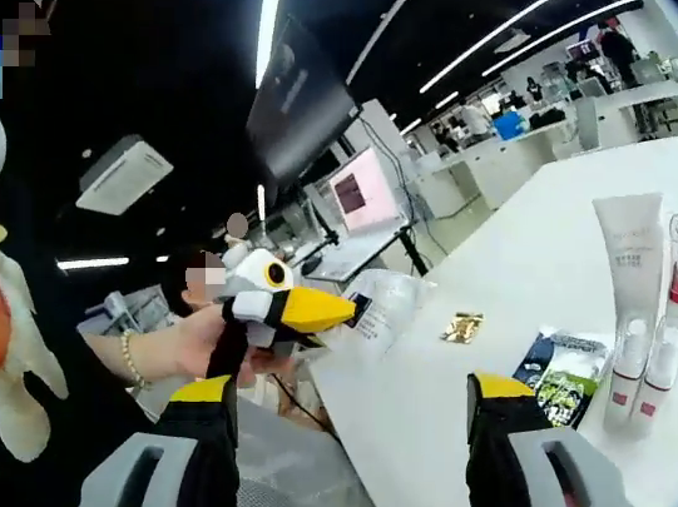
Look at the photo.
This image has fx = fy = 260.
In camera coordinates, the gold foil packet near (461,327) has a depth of 39 centimeters.
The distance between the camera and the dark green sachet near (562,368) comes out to 19 centimeters.
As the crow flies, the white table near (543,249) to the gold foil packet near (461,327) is 24 centimeters.
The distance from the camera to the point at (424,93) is 476 centimeters.
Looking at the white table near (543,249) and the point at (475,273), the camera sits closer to the white table near (543,249).
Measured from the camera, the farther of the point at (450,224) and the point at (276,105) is the point at (450,224).
